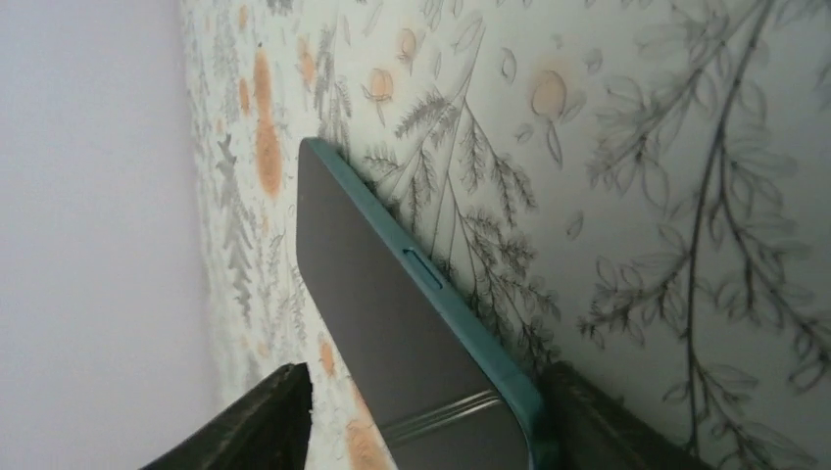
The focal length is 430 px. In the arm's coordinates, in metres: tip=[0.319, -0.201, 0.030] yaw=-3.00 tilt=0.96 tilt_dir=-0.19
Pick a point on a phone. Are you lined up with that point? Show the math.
Phone: pixel (451, 397)
Spot straight below the gripper: (460, 373)
Gap right in the image ≈ -0.004 m
Gap up in the image ≈ -0.008 m
Image right, in the arm's axes = (cos(yaw), sin(yaw)) = (cos(-3.00), sin(-3.00)) = (-0.990, -0.141)
Image up, in the arm's axes = (-sin(yaw), cos(yaw)) = (0.141, -0.990)
Move = gap right * image right + gap up * image up = -0.004 * (-0.990, -0.141) + (-0.008) * (0.141, -0.990) = (0.003, 0.008) m
Goal = tip + move = (0.319, -0.201) + (0.003, 0.008) = (0.322, -0.193) m
Length of the move = sqrt(0.003^2 + 0.008^2) = 0.009 m
Lined up (within 0.02 m)? 0.009 < 0.02, so yes
